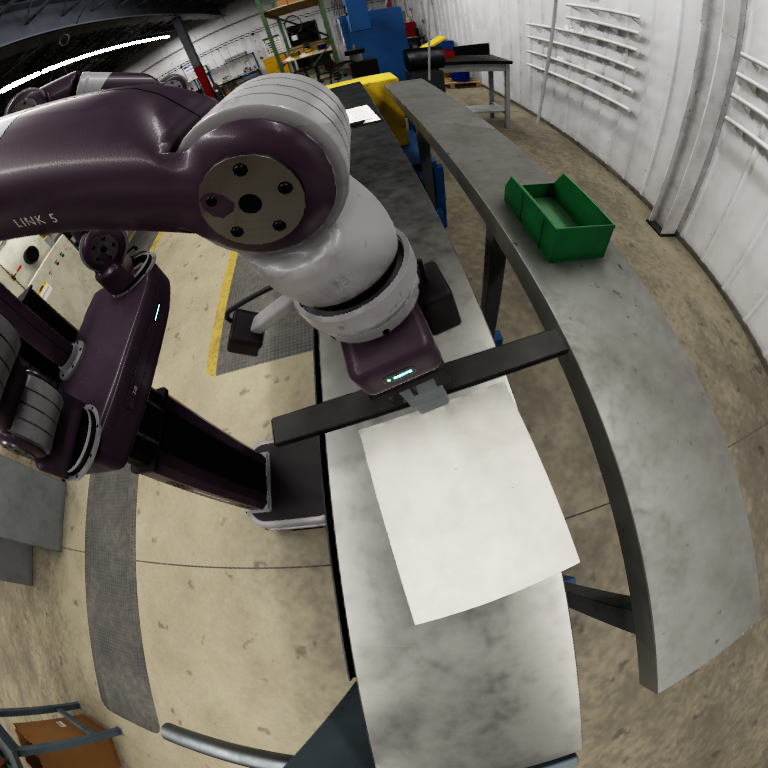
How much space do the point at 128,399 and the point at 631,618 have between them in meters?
1.025

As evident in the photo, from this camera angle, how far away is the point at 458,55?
254.9 cm

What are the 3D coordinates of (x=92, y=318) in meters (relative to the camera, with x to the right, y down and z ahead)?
(-0.621, -0.140, 0.515)

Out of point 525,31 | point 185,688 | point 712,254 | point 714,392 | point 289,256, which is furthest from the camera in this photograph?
point 525,31

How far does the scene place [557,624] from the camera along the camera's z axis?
0.279m

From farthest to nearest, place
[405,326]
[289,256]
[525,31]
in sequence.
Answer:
[525,31], [405,326], [289,256]

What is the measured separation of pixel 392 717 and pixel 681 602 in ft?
1.397

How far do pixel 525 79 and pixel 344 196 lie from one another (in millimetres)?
5451

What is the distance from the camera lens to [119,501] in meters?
1.662

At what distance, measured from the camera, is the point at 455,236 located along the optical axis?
2186 millimetres

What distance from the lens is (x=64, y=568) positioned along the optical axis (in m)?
1.471

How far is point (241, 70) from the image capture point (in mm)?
7682

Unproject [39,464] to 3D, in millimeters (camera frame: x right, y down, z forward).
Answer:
(-487, 114, 284)

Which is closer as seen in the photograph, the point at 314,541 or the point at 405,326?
the point at 405,326

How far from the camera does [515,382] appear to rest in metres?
1.609

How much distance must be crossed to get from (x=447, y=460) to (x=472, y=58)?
4327 millimetres

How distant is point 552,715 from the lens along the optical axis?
0.218 m

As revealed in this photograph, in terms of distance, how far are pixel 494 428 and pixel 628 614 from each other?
612mm

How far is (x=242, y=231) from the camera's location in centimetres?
10.2

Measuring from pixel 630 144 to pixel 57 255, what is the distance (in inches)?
198.65

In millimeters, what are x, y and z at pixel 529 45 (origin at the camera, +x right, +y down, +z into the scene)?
(1876, -4365, 2429)

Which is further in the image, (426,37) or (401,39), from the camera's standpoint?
(426,37)

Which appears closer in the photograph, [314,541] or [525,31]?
[314,541]
